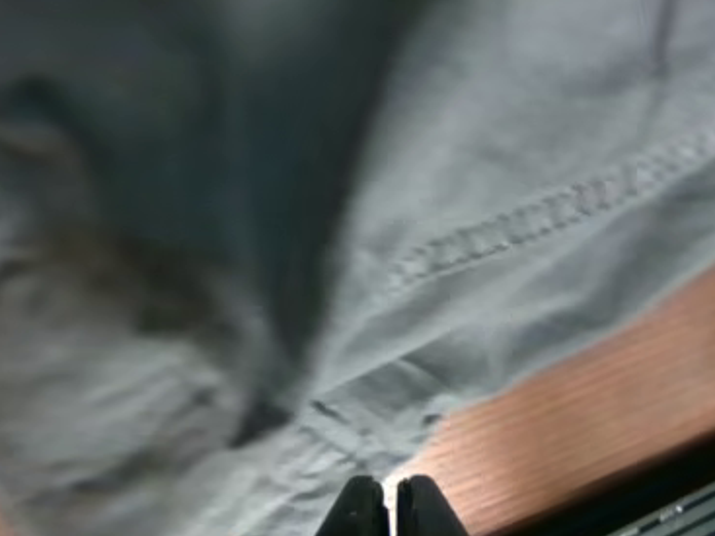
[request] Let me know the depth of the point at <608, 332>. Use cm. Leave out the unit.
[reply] 21.0
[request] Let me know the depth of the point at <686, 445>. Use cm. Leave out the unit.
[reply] 28.8
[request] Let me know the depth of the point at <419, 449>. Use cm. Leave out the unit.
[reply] 19.8
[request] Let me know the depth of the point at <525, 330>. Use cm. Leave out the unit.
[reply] 19.8
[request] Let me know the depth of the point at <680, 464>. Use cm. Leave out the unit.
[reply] 28.7
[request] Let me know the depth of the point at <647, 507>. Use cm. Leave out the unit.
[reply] 27.4
